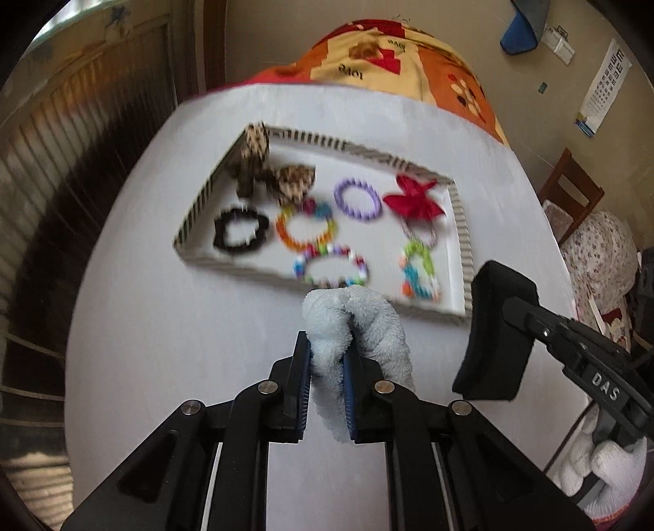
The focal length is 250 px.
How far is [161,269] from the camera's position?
0.235m

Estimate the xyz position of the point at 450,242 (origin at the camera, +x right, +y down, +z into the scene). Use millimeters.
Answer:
(175, -44, 325)

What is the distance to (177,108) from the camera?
345 mm

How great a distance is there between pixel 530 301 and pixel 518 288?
0.014 m

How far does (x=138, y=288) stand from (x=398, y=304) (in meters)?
0.278

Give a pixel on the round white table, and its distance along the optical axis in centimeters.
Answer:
(163,326), 21.1 centimeters

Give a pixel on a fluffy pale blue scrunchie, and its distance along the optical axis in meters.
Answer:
[359, 319], 0.104 meters

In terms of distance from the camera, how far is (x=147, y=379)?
18.5 cm

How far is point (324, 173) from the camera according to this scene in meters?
0.337

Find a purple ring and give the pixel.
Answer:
(357, 200)

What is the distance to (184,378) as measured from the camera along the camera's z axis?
0.644 ft

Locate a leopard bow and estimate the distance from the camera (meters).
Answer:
(286, 180), 0.277 meters

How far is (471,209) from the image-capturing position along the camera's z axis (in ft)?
1.248

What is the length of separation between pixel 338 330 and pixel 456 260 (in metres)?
0.266

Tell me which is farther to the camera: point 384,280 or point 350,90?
point 350,90

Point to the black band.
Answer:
[495,326]

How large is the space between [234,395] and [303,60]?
2.084 ft

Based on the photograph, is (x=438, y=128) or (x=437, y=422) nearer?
(x=437, y=422)

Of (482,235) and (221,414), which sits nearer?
(221,414)

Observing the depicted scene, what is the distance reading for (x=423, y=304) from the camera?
277mm

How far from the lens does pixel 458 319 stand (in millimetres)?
254

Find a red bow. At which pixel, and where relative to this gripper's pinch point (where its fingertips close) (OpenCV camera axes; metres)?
(413, 198), offset (0.117, -0.137, 0.186)

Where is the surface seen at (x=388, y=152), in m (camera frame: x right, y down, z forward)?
(0.102, -0.202, 0.373)
